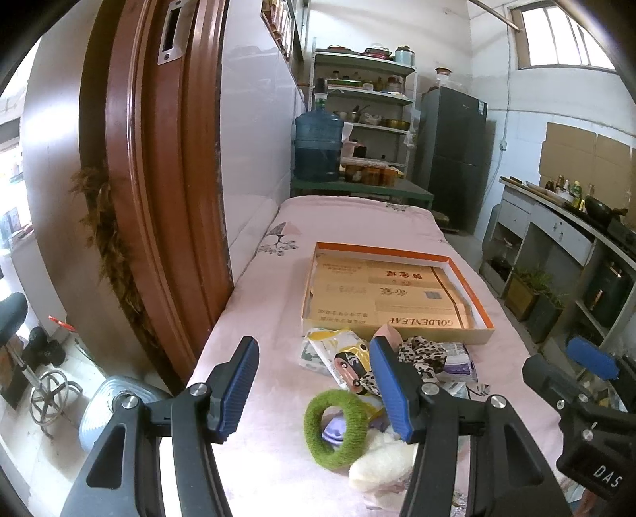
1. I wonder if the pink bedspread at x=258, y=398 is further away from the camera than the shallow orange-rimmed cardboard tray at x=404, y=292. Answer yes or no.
No.
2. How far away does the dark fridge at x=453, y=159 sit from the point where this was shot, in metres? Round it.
1.88 meters.
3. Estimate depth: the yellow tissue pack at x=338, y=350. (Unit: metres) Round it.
0.25 meters.
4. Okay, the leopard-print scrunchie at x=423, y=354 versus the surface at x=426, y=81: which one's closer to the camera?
The leopard-print scrunchie at x=423, y=354.
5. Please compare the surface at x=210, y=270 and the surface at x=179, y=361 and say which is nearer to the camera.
The surface at x=210, y=270.
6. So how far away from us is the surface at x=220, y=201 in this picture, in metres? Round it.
0.33 meters.
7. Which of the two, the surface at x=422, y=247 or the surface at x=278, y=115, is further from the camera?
The surface at x=278, y=115.
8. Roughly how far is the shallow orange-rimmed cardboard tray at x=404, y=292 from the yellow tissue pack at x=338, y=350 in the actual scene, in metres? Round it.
0.21 meters.
